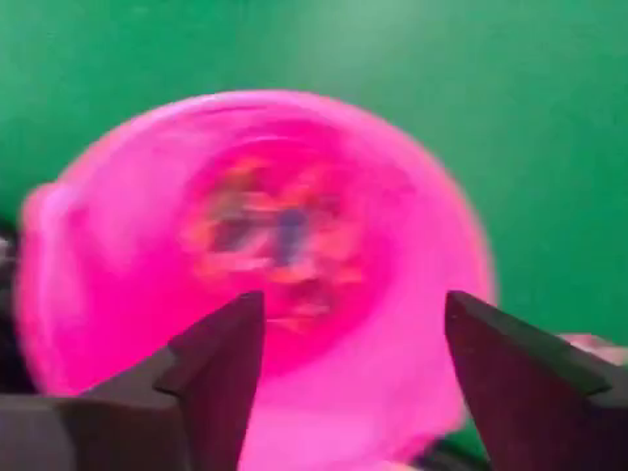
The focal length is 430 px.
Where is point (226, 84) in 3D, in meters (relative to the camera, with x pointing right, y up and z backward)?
(-0.046, 0.079, -0.224)

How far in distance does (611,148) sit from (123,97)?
0.278m

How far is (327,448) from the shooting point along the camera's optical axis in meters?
0.156

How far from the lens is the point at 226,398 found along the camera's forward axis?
76 millimetres

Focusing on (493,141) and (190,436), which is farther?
(493,141)

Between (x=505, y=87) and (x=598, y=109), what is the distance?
5.9 cm

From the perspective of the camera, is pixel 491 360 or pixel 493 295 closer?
pixel 491 360

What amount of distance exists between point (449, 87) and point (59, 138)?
21.2cm

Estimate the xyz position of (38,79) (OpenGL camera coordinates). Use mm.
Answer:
(-141, 80, -218)

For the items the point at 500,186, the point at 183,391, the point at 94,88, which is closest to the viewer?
the point at 183,391

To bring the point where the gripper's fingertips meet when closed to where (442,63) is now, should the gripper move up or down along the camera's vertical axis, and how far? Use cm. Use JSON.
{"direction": "up", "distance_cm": 11.3}

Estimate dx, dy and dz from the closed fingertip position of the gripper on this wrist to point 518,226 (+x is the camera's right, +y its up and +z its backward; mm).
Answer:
(113, 25, -148)

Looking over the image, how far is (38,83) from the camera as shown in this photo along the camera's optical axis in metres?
0.218

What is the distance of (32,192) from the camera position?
23.3 cm

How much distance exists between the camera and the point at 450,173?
245 mm

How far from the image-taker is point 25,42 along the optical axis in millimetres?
213

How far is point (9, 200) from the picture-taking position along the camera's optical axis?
234 mm

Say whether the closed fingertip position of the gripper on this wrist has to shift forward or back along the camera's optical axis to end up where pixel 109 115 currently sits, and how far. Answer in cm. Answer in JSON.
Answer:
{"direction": "forward", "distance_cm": 11.6}

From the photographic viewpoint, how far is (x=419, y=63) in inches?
8.94

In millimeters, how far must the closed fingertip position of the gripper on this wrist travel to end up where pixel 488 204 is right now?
175

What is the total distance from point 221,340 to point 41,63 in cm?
21.4

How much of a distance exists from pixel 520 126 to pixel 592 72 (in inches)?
1.91

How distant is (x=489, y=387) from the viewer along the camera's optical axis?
0.083 meters

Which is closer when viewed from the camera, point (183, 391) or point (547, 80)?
point (183, 391)

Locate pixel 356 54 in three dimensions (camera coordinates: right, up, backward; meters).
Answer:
(0.023, 0.096, -0.224)

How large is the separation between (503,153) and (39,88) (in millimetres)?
253

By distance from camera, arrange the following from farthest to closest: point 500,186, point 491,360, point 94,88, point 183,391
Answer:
point 500,186 > point 94,88 > point 491,360 > point 183,391
